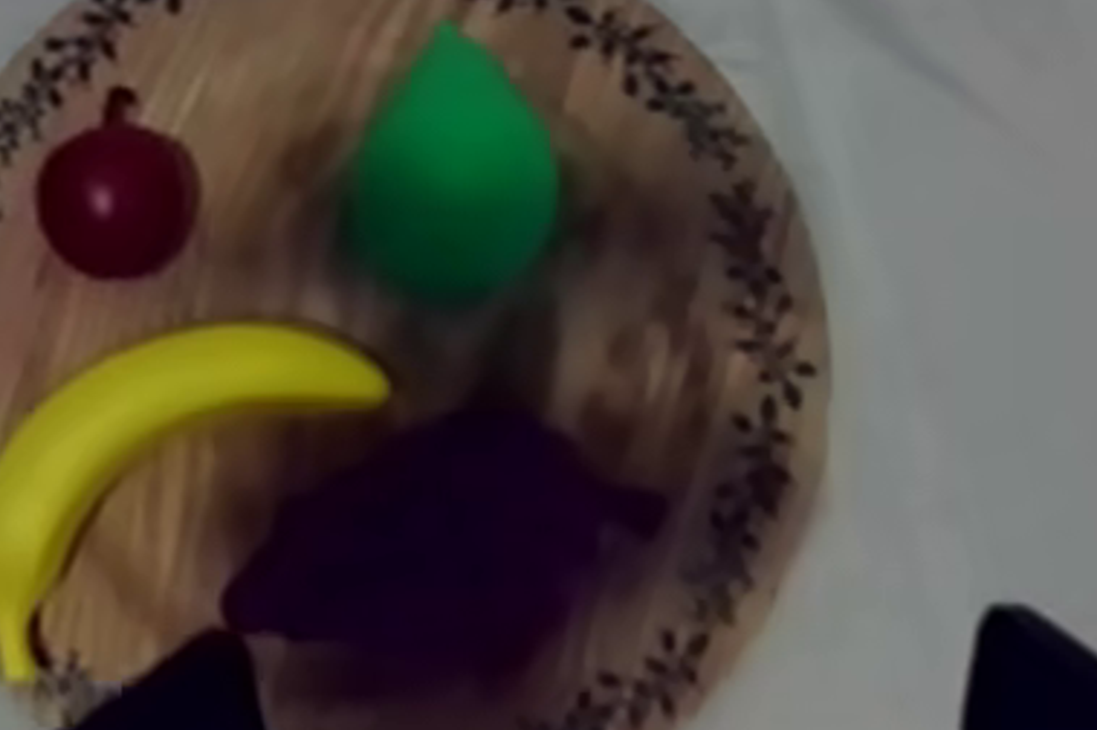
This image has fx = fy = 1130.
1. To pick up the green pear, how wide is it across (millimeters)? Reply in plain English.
The true width of the green pear is 64 mm.
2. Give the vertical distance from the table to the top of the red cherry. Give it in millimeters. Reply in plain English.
The top of the red cherry is 42 mm above the table.
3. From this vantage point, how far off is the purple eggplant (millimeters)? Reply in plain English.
Judging by eye, the purple eggplant is 298 mm from the camera.
